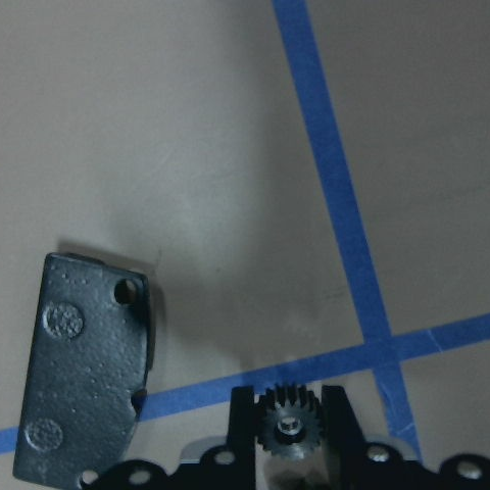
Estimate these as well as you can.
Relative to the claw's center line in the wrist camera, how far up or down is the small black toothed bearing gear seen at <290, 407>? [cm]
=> up by 1.0 centimetres
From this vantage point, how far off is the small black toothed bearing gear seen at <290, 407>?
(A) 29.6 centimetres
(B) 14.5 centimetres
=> (B)
